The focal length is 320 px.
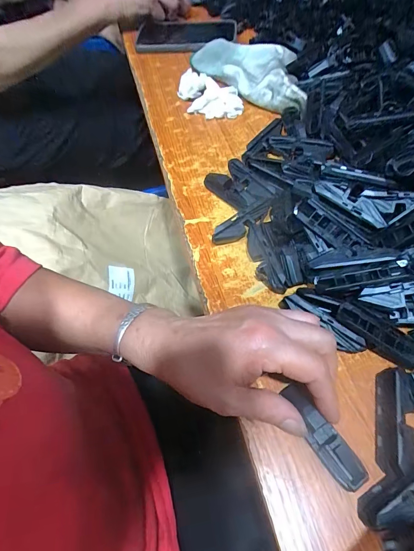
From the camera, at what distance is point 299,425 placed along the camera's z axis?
0.22 metres

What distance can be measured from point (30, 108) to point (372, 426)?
696mm

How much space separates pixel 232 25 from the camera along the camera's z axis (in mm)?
561

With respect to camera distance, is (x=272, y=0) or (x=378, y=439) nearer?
(x=378, y=439)

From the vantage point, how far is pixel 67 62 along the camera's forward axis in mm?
553

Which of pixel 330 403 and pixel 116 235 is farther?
pixel 116 235

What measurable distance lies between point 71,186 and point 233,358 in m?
0.65

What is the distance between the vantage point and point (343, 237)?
0.925 ft

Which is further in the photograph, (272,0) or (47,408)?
(272,0)

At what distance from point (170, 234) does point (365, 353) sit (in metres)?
0.61

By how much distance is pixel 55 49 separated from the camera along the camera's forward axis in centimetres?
52.7

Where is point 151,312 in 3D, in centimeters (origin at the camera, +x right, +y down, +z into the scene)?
(-4.5, 3.0, 25.5)

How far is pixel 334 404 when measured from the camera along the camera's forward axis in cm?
21.5

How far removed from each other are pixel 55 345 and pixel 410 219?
33.1cm

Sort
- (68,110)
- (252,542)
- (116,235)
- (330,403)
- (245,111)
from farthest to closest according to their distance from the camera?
(116,235) > (68,110) > (245,111) > (252,542) > (330,403)

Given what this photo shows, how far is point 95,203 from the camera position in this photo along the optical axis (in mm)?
710

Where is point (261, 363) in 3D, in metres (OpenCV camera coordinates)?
(0.035, 0.056, 0.203)

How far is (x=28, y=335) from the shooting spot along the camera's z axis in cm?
29.4

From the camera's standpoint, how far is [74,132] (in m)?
0.67

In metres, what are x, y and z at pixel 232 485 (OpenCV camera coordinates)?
(0.030, 0.249, 0.375)

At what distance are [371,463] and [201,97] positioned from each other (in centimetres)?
44.7

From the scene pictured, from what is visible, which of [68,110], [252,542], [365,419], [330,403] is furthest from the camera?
[68,110]

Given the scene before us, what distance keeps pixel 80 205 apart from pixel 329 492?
2.181 ft
